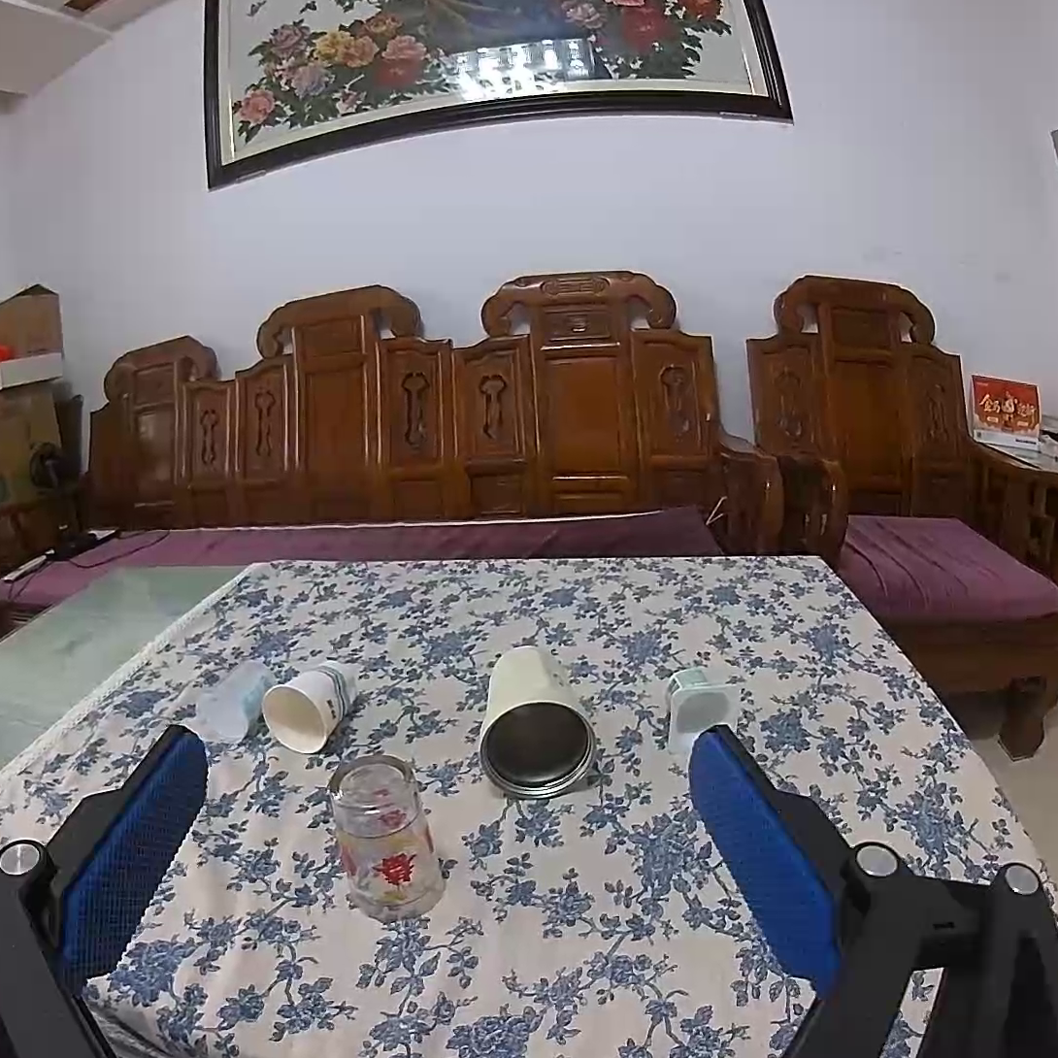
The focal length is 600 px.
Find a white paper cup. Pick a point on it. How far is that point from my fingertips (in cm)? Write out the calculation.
Where the fingertips would meet: pixel (452, 732), depth ≈ 12.9 cm
White paper cup: pixel (307, 705), depth ≈ 52.0 cm
Ahead = object depth - fingertip depth = 52.0 - 12.9 = 39.1 cm
Right of the fingertips ≈ -12.8 cm
Down from the fingertips ≈ 8.8 cm
Distance = sqrt(ahead^2 + right^2 + down^2) = sqrt(39.1^2 + (-12.8)^2 + 8.8^2) = 42.1 cm
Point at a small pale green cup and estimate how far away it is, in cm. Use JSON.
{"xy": [697, 710], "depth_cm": 47.0}
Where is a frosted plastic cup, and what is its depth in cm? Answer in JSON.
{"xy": [234, 702], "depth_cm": 55.0}
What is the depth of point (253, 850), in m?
0.415
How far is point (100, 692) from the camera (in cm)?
65.8
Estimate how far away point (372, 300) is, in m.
1.575
